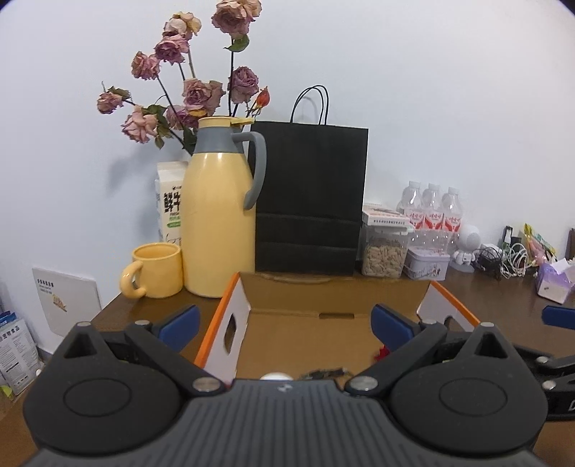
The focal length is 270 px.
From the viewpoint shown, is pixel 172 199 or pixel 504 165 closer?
pixel 172 199

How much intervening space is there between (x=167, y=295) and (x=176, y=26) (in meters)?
0.508

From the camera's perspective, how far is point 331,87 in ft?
1.929

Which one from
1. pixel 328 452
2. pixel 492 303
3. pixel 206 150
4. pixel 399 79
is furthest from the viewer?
pixel 399 79

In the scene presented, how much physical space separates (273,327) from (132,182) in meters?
0.587

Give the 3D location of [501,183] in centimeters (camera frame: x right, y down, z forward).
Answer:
(68.0, -18.1, 63.0)

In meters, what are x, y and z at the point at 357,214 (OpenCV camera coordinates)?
(0.151, -0.056, 0.557)

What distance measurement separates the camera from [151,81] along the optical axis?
22.98 inches

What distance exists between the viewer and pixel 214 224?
1.393 feet

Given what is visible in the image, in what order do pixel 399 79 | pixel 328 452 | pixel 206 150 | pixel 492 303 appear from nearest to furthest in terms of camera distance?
pixel 328 452, pixel 206 150, pixel 492 303, pixel 399 79

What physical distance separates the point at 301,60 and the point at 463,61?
1.630 feet

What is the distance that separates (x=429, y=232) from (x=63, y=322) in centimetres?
139.6

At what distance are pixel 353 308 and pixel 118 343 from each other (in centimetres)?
38.8

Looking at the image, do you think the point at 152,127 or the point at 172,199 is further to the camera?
the point at 172,199

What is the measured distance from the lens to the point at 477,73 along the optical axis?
1.752 feet

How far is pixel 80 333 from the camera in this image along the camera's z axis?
71 millimetres

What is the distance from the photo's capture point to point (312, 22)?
0.531 m

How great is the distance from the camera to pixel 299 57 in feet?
1.856

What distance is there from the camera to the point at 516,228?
666 mm

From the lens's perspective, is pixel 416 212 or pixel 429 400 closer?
pixel 429 400

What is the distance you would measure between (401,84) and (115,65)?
32.92 inches

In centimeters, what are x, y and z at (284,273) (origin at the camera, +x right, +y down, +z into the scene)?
(-0.3, 7.2, 59.6)

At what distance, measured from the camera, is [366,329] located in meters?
0.387
